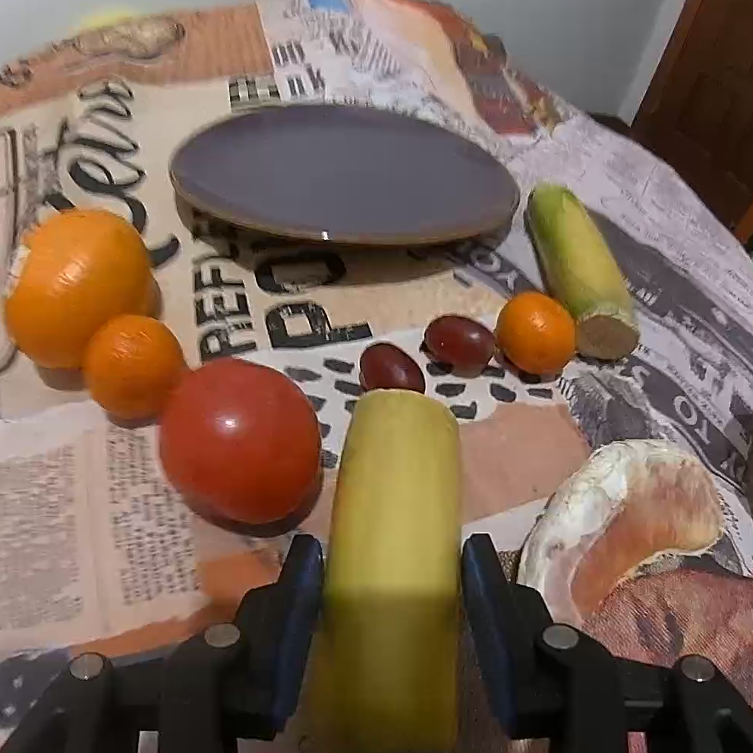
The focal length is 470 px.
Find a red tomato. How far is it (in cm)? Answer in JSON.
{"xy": [237, 428], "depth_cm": 11.4}
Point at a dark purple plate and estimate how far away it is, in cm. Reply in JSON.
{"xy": [351, 174], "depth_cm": 23.5}
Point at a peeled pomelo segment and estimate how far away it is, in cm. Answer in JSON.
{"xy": [638, 503], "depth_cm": 14.0}
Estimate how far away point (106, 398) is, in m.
0.13
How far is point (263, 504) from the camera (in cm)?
12.1
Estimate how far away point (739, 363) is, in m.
0.22
